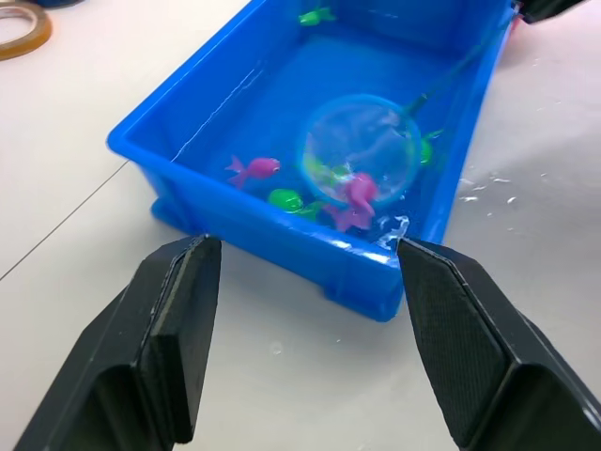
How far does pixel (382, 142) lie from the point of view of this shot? Approximately 23.6 cm.
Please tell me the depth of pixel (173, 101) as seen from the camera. That's 24.0 cm.
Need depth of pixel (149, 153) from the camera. 20.8 cm from the camera.
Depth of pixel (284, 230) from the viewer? It's roughly 18.8 cm from the lens.
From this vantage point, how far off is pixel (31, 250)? Its depth is about 26.9 cm.
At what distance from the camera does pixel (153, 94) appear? Close to 23.4 cm.
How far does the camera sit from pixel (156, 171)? Somewhere near 20.6 cm.
